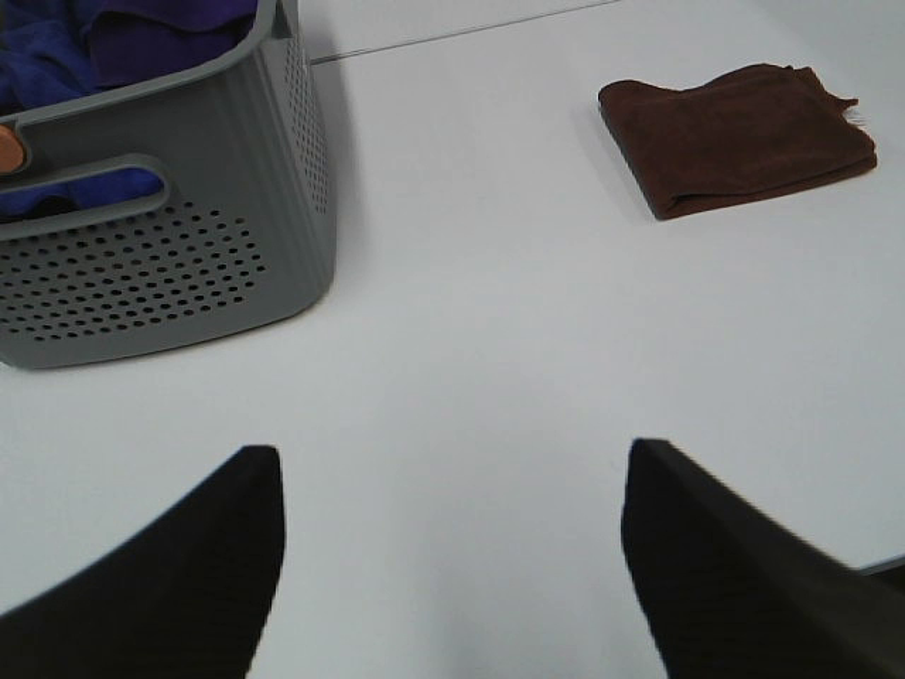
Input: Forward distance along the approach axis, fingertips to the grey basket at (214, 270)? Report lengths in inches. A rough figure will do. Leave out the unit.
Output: 12
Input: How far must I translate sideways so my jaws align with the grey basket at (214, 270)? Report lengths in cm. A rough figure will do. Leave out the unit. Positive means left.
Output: +14
